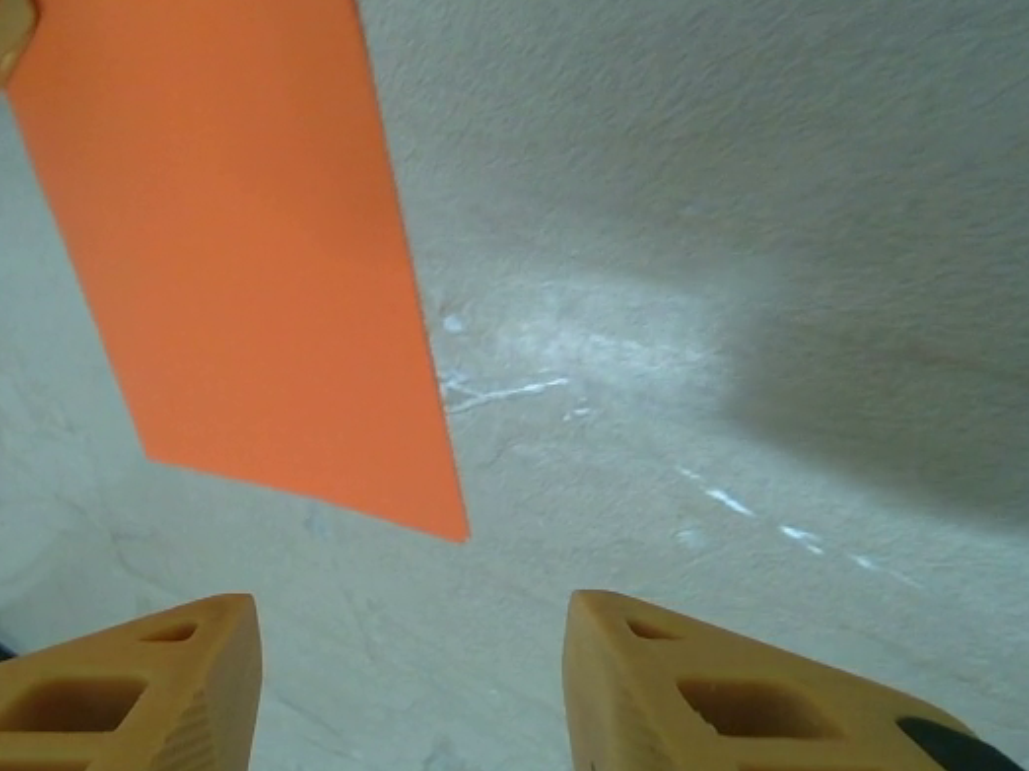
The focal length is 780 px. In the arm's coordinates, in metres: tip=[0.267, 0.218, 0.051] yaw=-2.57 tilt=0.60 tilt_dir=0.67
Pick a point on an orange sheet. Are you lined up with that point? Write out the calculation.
Orange sheet: at (192, 95)
Where the gripper would land, going straight down: (567, 449)
Error right in the image ≈ -0.077 m
Error up in the image ≈ 0.047 m
Image right, in the arm's axes = (cos(yaw), sin(yaw)) = (cos(-2.57), sin(-2.57)) = (-0.841, -0.541)
Image up, in the arm's axes = (-sin(yaw), cos(yaw)) = (0.541, -0.841)
Move = error right · image right + error up · image up = -0.077 · (-0.841, -0.541) + 0.047 · (0.541, -0.841) = (0.090, 0.002) m
Target = tip + move = (0.267, 0.218) + (0.090, 0.002) = (0.357, 0.220) m
Length of the move = √(0.090² + 0.002²) = 0.090 m
Lined up (within 0.02 m)? 0.090 ≥ 0.02, so no
